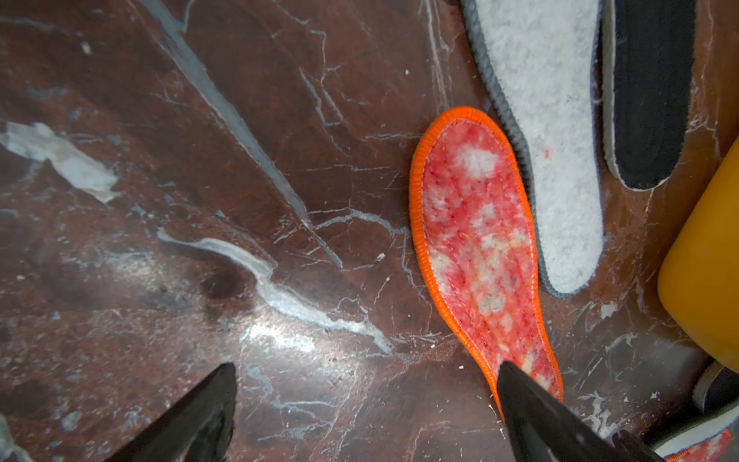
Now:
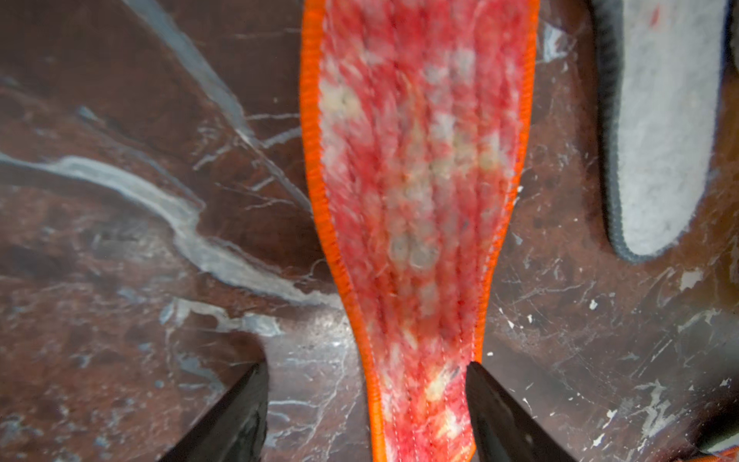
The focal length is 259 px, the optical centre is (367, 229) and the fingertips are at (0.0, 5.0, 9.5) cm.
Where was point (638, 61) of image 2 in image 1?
[543, 174]
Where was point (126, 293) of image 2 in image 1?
[221, 321]
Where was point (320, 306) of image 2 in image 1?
[342, 330]
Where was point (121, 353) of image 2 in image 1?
[210, 362]
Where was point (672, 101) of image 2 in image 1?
[568, 195]
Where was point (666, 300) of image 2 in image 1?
[591, 326]
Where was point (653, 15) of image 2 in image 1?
[547, 150]
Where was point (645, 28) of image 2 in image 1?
[544, 157]
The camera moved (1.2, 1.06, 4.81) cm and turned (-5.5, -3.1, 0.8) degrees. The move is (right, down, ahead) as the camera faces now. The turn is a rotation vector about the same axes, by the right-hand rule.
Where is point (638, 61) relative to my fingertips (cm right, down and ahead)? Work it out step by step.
Same point in image 1: (543, 174)
Lens distortion: small
Without the rotation = (543, 174) rotated by (5.5, 3.1, -0.8) degrees = (568, 142)
Shift in y = 142 - 61 = 81 px
Pixels from centre = 142 - 229 = -87 px
Depth = (focal length · move down - pixels from centre · move ahead) / shift = (259 · 1.06 - (-87) · 4.81) / 81 = (274.54 - (-418.47)) / 81 = 693.01 / 81 = 8.6 cm
Right of the camera ≈ 9.0 cm
Down from the camera ≈ -5.2 cm
Offset = (right, down, depth) - fingertips = (9.0, -5.2, 8.6) - (0.0, 5.0, 9.5) = (9.0, -10.2, -0.9) cm
Between the fingers? no
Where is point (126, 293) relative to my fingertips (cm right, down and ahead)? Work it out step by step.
Same point in image 1: (221, 321)
Lens distortion: small
Without the rotation = (221, 321) rotated by (5.5, 3.1, -0.8) degrees = (244, 294)
Shift in x = 244 - 126 = 118 px
Pixels from centre = 244 - 367 = -123 px
Depth = (focal length · move right - pixels from centre · move ahead) / shift = (259 · 1.2 - (-123) · 4.81) / 118 = (310.8 - (-591.63)) / 118 = 902.43 / 118 = 7.6 cm
Right of the camera = (x - centre x) · depth / focal length = (126 - 367) · 7.6 / 259 = -7.1 cm
Down from the camera = (y - centre y) · depth / focal length = (293 - 229) · 7.6 / 259 = 1.9 cm
Offset = (right, down, depth) - fingertips = (-7.1, 1.9, 7.6) - (0.0, 5.0, 9.5) = (-7.1, -3.1, -1.9) cm
Between the fingers? no
